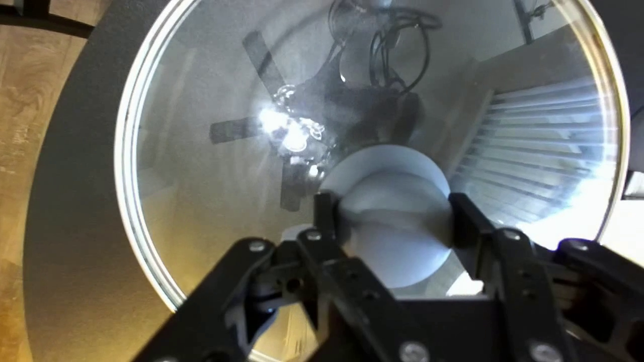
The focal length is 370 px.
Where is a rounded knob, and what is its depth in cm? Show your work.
Position in the image: (397, 251)
Endpoints: (358, 183), (440, 265)
Apparent span = sqrt((440 - 358)^2 + (265 - 183)^2) = 116 px
Real span ≈ 4.7 cm
Depth = focal length * real span / apparent span = 370 * 4.7 / 116 = 15.0 cm
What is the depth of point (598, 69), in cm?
18.4
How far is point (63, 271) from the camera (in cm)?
38.0
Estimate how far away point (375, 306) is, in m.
0.085
